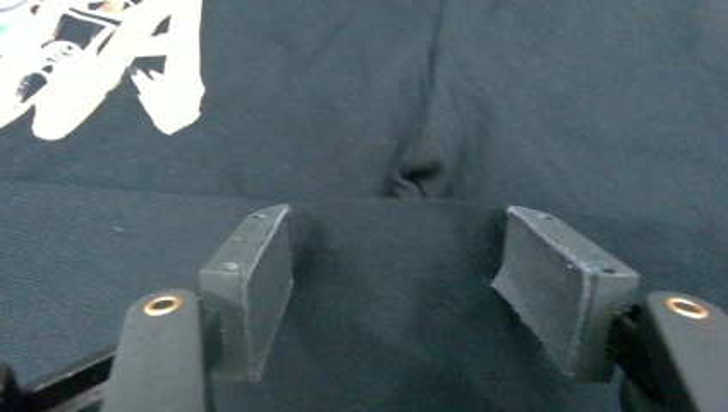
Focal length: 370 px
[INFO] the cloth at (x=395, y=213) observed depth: 101 millimetres.
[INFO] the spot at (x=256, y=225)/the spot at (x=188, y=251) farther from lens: The spot at (x=188, y=251).
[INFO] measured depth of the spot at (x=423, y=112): 131 millimetres.
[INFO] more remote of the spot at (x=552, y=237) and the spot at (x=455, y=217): The spot at (x=455, y=217).
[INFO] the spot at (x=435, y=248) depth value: 96 millimetres.
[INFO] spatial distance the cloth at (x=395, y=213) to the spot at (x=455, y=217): 16 millimetres.
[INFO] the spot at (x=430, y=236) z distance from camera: 97 millimetres.
